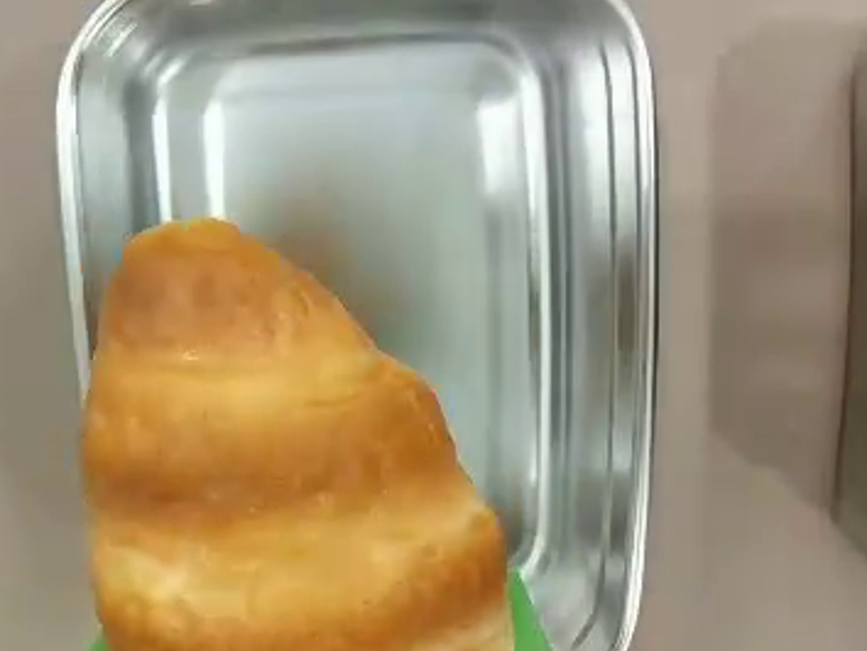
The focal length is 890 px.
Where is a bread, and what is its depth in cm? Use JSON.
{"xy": [300, 546], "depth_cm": 9.3}
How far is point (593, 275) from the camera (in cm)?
21.4
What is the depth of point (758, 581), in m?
0.27
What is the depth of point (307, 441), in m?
0.09
